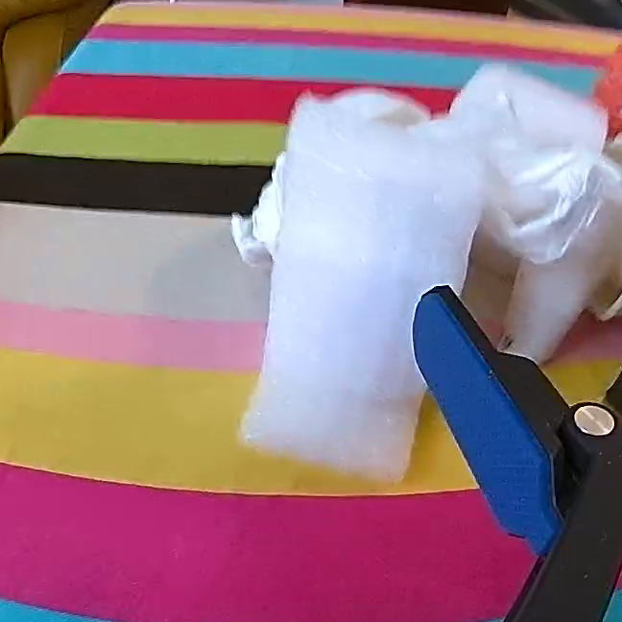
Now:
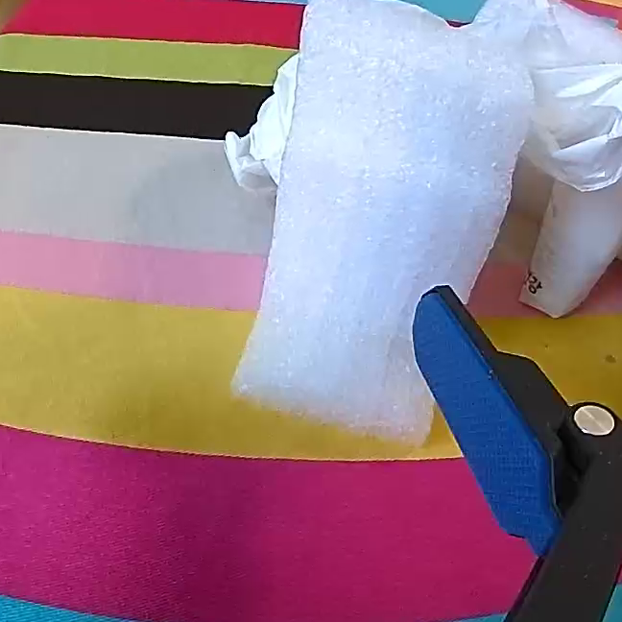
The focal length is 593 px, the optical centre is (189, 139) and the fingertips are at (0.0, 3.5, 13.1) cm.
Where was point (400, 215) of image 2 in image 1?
[373, 295]
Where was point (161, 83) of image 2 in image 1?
[175, 164]
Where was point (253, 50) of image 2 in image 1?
[260, 128]
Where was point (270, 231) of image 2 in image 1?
[267, 307]
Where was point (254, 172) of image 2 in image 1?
[257, 250]
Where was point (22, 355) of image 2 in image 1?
[58, 412]
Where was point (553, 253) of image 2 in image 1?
[522, 313]
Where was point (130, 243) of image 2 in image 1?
[149, 315]
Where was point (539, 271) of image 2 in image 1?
[512, 328]
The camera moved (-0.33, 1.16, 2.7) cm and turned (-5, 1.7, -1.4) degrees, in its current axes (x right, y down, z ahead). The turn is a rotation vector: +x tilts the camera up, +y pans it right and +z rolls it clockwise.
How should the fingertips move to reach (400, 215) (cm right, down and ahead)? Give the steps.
Match in image 1: (373, 295)
Lens distortion: large, but it has little effect on this depth
Corrected for the turn = (373, 295) rotated by (5, -1.7, 1.4) degrees = (347, 244)
Parallax in x = 347 − 400 = -53 px
Pixels from centre = 347 − 189 = 158 px
Depth = (focal length × move right − pixels from centre × move ahead) ÷ parallax = (593 × (-0.33) − 158 × 2.7) ÷ (-53) = (-195.69 − 426.6) ÷ (-53) = -622.29 ÷ (-53) = 11.7 cm
Right of the camera ≈ 4.4 cm
Down from the camera ≈ 1.6 cm
Offset = (right, down, depth) − fingertips = (4.4, 1.6, 11.7) − (0.0, 3.5, 13.1) = (4.4, -1.9, -1.4) cm
Between the fingers? no
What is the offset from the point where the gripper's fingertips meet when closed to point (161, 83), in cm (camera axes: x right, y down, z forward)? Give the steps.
Match in image 1: (175, 164)
Lens distortion: small
Corrected for the turn = (175, 164) rotated by (5, -1.7, 1.4) degrees = (157, 112)
Parallax in y = 112 − 83 = 29 px
Pixels from centre = 112 − 139 = -27 px
Depth = (focal length × move down − pixels from centre × move ahead) ÷ parallax = (593 × 1.16 − (-27) × 2.7) ÷ 29 = (687.88 − (-72.9)) ÷ 29 = 760.78 ÷ 29 = 26.2 cm
Right of the camera = (x − centre x) × depth ÷ focal length = (161 − 189) × 26.2 ÷ 593 = -1.2 cm
Down from the camera = (y − centre y) × depth ÷ focal length = (83 − 139) × 26.2 ÷ 593 = -2.5 cm
Offset = (right, down, depth) − fingertips = (-1.2, -2.5, 26.2) − (0.0, 3.5, 13.1) = (-1.2, -6.0, 13.1) cm
Between the fingers? no
